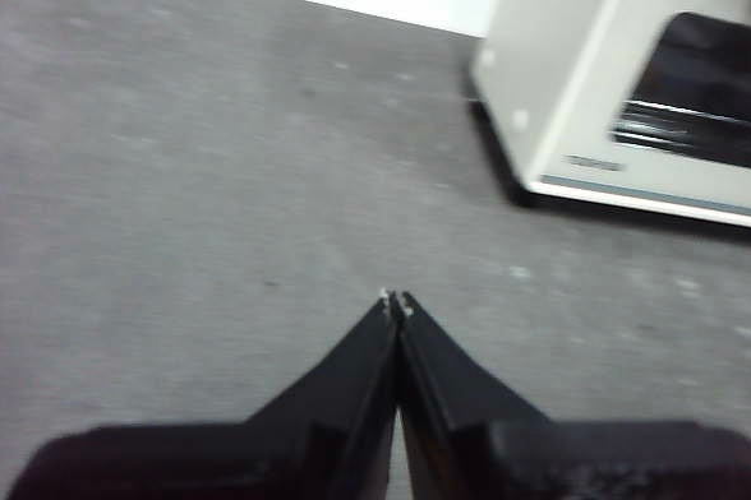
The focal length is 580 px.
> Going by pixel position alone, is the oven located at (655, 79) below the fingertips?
no
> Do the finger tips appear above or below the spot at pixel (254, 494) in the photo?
above
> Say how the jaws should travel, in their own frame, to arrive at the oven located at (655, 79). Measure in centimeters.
15.5 cm right, 1.3 cm up, 24.8 cm forward
